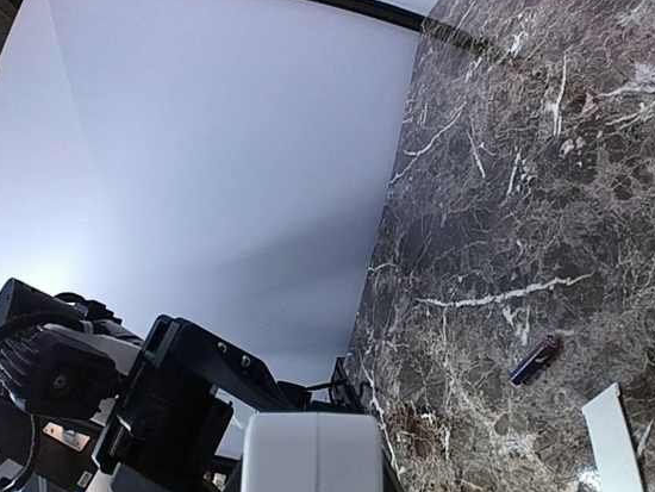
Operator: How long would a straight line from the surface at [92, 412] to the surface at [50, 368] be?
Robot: Roughly 0.045 m
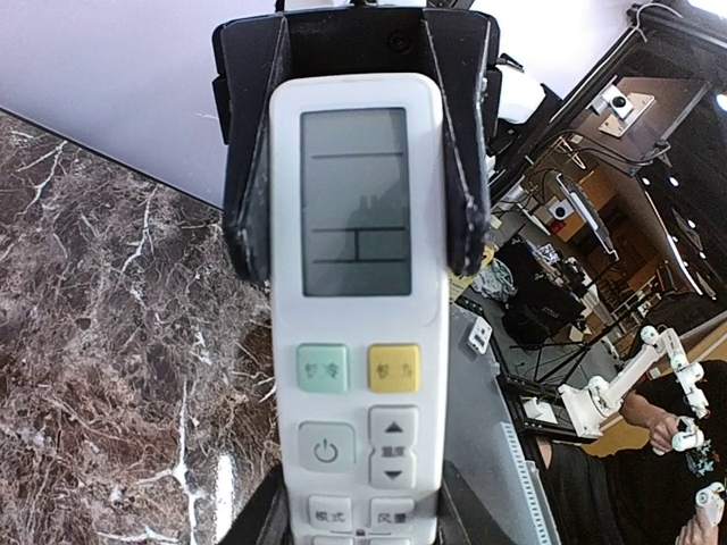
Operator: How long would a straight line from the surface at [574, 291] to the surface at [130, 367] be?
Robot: Roughly 3.805 m
